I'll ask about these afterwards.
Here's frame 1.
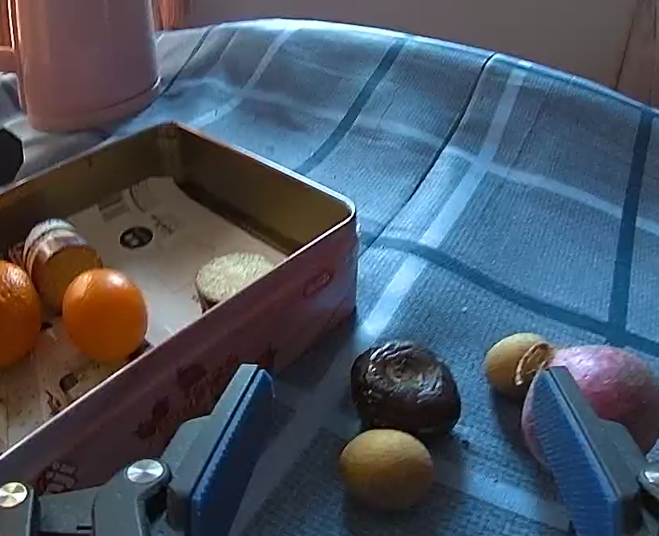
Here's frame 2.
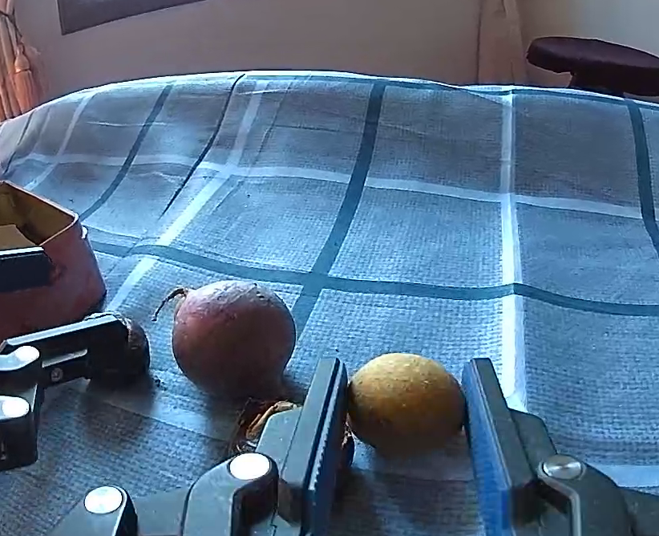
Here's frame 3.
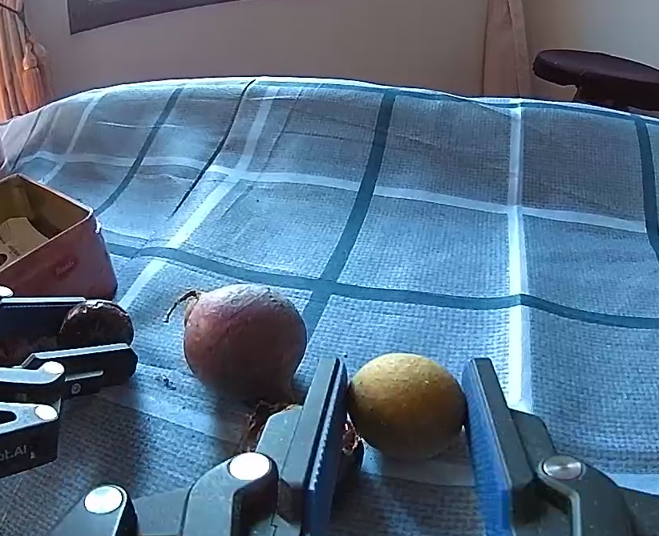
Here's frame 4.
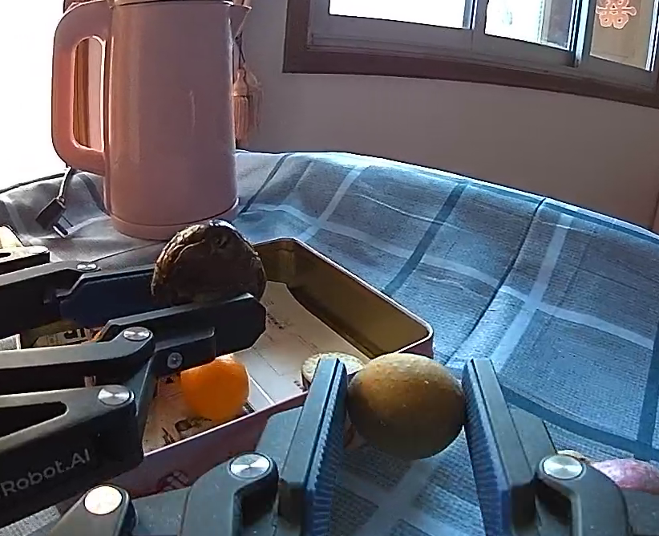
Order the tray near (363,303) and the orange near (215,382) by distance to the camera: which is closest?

The orange.

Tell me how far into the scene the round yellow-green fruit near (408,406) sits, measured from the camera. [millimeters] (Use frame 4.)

109 mm.

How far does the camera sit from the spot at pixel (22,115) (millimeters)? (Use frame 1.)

403 mm.

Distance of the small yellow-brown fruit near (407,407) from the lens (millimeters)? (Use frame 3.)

112 mm.

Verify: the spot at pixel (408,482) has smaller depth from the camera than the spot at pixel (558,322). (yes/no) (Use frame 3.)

Yes.

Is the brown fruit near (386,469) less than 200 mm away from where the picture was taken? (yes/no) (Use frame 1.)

Yes.

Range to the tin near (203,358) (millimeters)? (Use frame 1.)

151 mm.

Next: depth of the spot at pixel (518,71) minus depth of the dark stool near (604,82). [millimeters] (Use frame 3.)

532 mm.

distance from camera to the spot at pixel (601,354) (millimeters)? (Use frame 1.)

136 mm.

